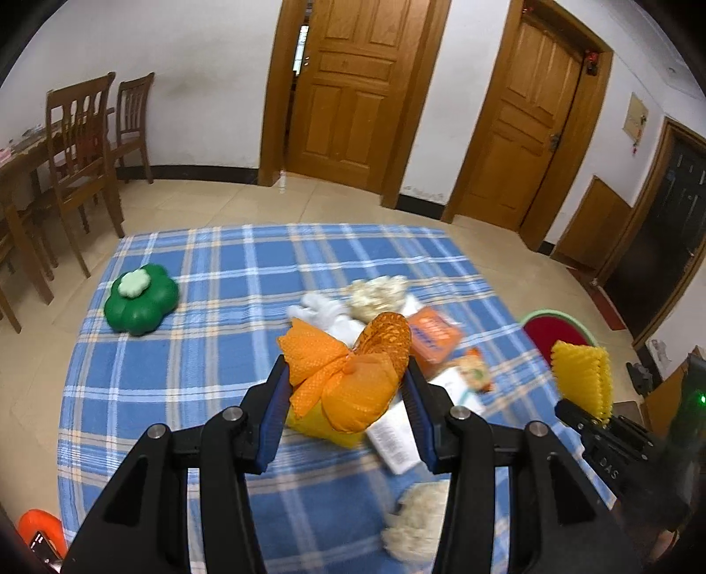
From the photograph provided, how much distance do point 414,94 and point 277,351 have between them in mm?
1680

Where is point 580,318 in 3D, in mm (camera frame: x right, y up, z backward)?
(1596, -183, -1371)

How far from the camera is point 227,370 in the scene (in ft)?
0.72

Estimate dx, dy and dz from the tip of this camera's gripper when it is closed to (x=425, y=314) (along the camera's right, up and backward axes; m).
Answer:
(0.065, 0.016, -0.094)

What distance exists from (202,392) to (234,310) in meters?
0.10

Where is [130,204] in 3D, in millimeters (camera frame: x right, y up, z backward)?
(-1566, 627, -1390)

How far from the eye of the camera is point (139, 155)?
1488mm

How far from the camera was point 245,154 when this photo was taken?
63.66 inches

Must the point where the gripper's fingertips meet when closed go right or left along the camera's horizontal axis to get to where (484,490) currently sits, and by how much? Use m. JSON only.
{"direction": "right", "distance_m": 0.029}

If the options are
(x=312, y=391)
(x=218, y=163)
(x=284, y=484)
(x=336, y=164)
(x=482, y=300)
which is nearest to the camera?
(x=312, y=391)

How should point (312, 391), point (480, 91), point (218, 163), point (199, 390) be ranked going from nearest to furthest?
1. point (312, 391)
2. point (199, 390)
3. point (480, 91)
4. point (218, 163)

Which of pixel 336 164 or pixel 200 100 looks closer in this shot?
pixel 200 100

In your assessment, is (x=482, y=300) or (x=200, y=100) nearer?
(x=482, y=300)

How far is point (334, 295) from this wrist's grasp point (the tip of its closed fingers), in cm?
18.6

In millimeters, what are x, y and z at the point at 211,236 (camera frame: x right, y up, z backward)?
(-200, 80, -351)

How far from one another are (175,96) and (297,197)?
124.6cm

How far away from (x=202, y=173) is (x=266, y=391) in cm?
213.8

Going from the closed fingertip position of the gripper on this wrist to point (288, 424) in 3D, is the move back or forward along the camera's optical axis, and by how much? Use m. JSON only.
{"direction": "forward", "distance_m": 0.059}

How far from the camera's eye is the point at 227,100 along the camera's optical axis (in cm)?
132.4

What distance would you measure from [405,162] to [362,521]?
1802 mm

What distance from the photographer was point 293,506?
148 millimetres

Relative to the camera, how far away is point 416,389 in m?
0.09

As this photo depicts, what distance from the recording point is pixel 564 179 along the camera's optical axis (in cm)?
150.6

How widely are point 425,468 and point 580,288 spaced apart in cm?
242.5

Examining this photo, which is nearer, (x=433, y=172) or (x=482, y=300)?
(x=482, y=300)

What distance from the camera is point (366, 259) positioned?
1.231 feet

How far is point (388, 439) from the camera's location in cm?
17.9
